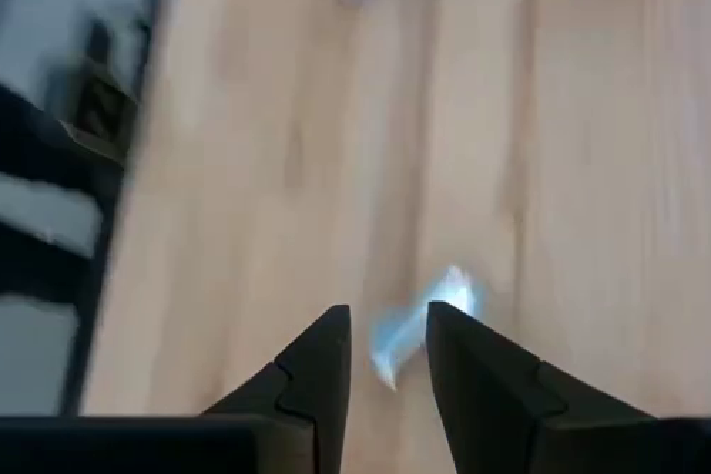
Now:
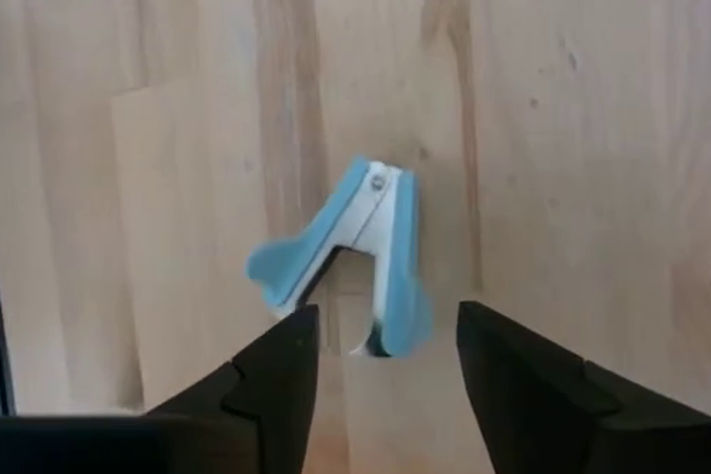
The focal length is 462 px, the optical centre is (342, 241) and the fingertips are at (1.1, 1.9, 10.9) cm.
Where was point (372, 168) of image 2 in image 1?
[451, 270]
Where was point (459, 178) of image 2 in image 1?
[509, 301]
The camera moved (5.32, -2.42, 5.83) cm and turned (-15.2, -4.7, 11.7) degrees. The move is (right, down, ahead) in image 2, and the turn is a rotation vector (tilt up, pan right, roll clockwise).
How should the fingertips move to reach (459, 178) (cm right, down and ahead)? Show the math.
Same point in image 1: (509, 301)
Lens distortion: small
Without the rotation = (509, 301) rotated by (15.2, 4.7, -11.7) degrees = (552, 137)
Disparity in x = 552 - 459 = 93 px
Pixels from centre = 552 - 342 = 210 px
Depth = (focal length * move right - pixels from centre * move ahead) / disparity = (462 * 5.32 - 210 * 5.83) / 93 = (2457.84 - 1224.3) / 93 = 1233.54 / 93 = 13.3 cm
Right of the camera = (x - centre x) * depth / focal length = (459 - 342) * 13.3 / 462 = 3.4 cm
Down from the camera = (y - centre y) * depth / focal length = (178 - 241) * 13.3 / 462 = -1.8 cm
From the fingertips = (right, down, depth) - fingertips = (3.4, -1.8, 13.3) - (1.1, 1.9, 10.9) = (2.3, -3.7, 2.4) cm
Would the fingertips close on that exact spot? no
